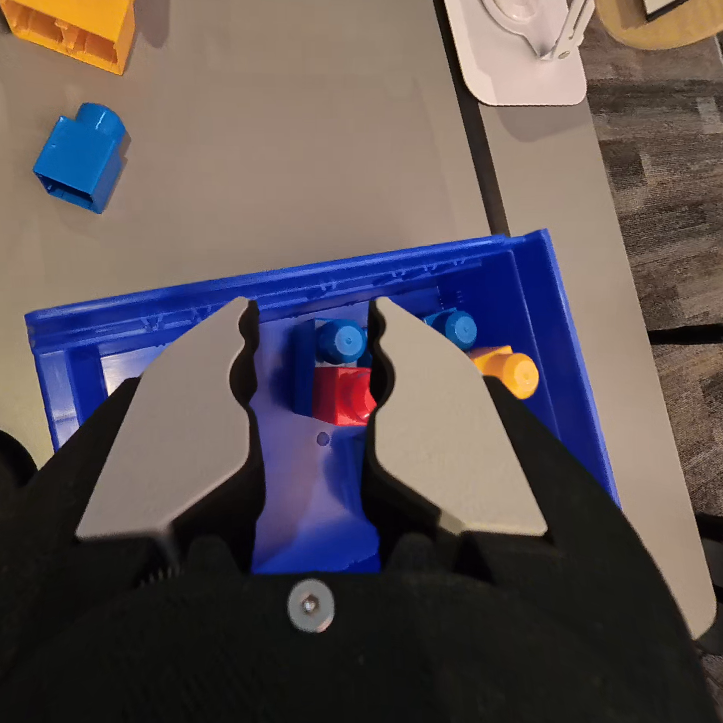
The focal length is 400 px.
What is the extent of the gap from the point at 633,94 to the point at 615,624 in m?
2.28

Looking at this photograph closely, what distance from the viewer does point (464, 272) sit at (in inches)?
12.27

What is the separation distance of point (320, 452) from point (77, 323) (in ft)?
0.60

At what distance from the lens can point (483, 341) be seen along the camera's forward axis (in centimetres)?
32.0

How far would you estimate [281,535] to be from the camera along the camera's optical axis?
0.922 feet

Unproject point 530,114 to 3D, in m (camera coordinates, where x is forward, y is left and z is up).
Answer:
(0.403, -0.167, 0.251)

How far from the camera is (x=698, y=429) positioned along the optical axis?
5.691 ft

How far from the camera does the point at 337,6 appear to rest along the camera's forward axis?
31.0 centimetres

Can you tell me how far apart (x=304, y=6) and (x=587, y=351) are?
0.40 m

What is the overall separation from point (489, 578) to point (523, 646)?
10 mm

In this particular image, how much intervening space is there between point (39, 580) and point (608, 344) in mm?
482

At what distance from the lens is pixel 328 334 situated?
241mm

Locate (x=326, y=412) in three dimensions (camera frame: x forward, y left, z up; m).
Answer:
(0.229, 0.022, -0.027)

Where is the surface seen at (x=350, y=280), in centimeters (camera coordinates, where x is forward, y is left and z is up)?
(22.8, 0.8, 4.8)

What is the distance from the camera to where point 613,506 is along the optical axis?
0.242ft

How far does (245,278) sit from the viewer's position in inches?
6.86

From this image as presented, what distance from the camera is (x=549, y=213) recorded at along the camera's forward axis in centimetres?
40.9
